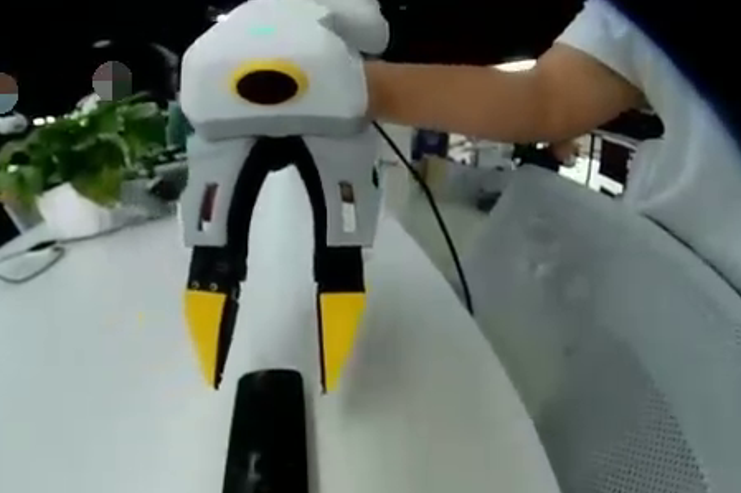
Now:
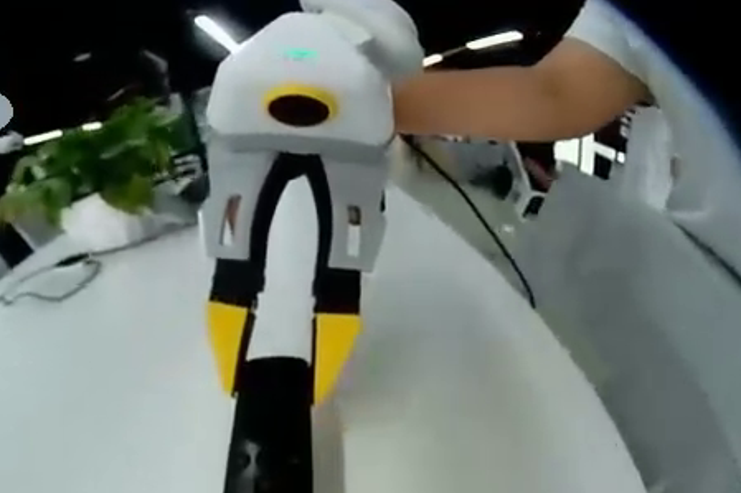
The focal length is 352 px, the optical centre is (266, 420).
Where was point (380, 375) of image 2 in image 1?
[256, 368]
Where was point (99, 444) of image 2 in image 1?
[1, 415]
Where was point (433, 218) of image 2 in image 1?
[393, 224]
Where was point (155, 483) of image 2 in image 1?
[27, 453]
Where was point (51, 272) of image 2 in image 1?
[24, 256]
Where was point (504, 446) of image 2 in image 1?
[375, 454]
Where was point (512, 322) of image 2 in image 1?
[437, 325]
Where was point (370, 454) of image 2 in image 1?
[212, 445]
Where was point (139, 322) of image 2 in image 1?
[70, 308]
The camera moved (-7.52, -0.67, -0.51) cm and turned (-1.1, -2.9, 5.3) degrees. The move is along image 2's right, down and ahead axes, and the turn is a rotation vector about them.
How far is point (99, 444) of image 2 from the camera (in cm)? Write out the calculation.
In image 1: (1, 415)
Lens distortion: too large to triangulate
Estimated depth ≈ 23.0 cm
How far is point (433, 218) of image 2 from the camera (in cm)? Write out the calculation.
In image 1: (393, 224)
Lens distortion: too large to triangulate
Estimated depth ≈ 43.8 cm
